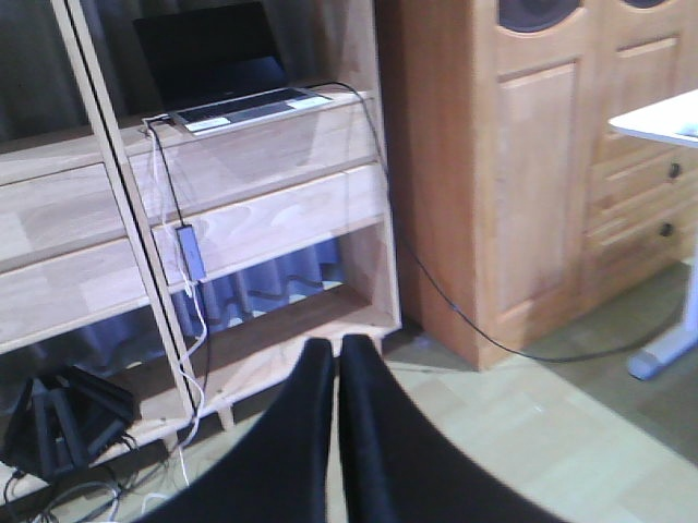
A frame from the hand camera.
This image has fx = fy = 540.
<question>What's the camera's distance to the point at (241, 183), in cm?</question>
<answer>116.1 cm</answer>
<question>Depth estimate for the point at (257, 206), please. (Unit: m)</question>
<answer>1.193 m</answer>
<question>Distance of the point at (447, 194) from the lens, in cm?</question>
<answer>134.6 cm</answer>
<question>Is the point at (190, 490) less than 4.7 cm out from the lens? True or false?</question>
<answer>False</answer>
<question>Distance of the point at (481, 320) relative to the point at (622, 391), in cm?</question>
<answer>37.9 cm</answer>
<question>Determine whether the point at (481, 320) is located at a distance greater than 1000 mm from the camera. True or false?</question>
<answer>True</answer>
